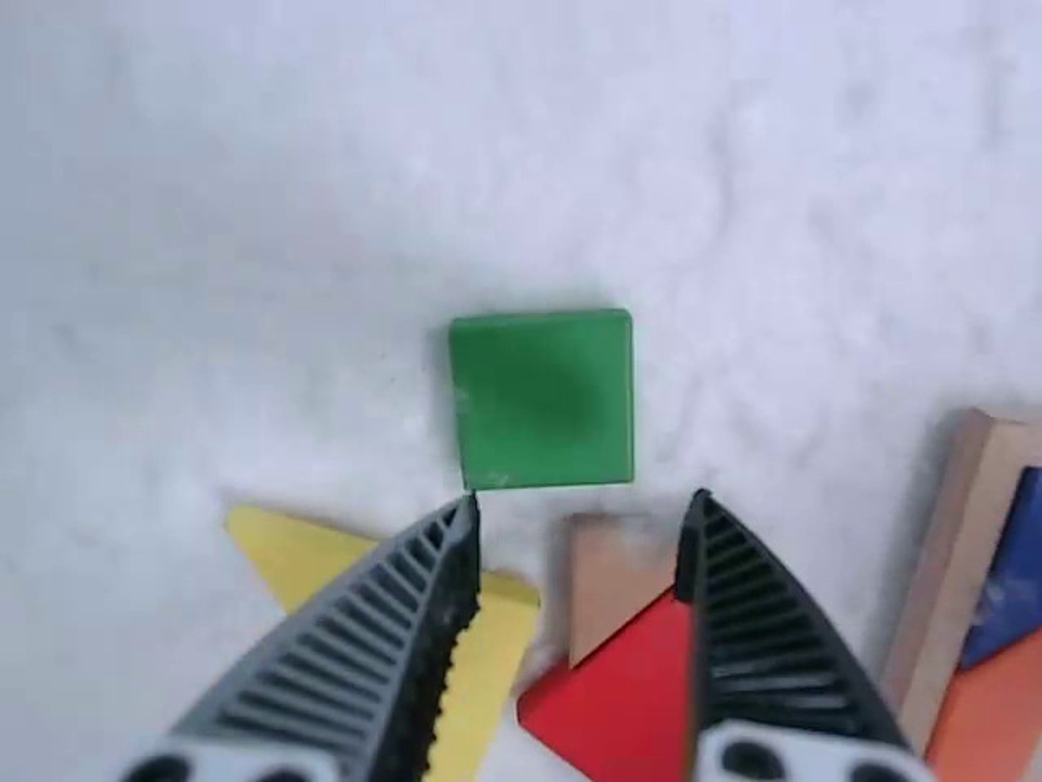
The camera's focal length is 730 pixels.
I'm about to grab the green square @ x=541, y=401. How wide is it? -> 3.6 centimeters
Can you measure the green square @ x=541, y=401 to the table @ x=246, y=165? -> 7.3 centimeters
Estimate the distance from the camera to the table @ x=246, y=165. -> 14.1 centimeters
